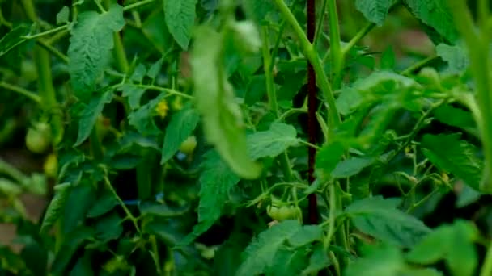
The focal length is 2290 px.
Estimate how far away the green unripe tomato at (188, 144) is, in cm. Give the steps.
Endpoints: (194, 135), (184, 153)
True size ≈ 2.3 cm
Size in the image = sqrt((194 - 184)^2 + (153 - 135)^2) = 21 px
Distance from the camera = focal length * true size / size in the image = 2290 * 2.3 / 21 = 250.8 cm
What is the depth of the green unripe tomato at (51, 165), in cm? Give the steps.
Endpoints: (51, 153), (51, 177)
True size ≈ 2.9 cm
Size in the image = 177 - 153 = 24 px
Distance from the camera = focal length * true size / size in the image = 2290 * 2.9 / 24 = 276.7 cm
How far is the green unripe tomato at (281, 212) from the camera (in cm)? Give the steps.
Endpoints: (267, 213), (301, 214)
True size ≈ 3.4 cm
Size in the image = sqrt((301 - 267)^2 + (214 - 213)^2) = 34 px
Distance from the camera = focal length * true size / size in the image = 2290 * 3.4 / 34 = 229.0 cm
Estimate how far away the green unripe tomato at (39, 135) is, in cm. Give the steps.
Endpoints: (38, 121), (38, 153)
True size ≈ 3.7 cm
Size in the image = 153 - 121 = 32 px
Distance from the camera = focal length * true size / size in the image = 2290 * 3.7 / 32 = 264.8 cm
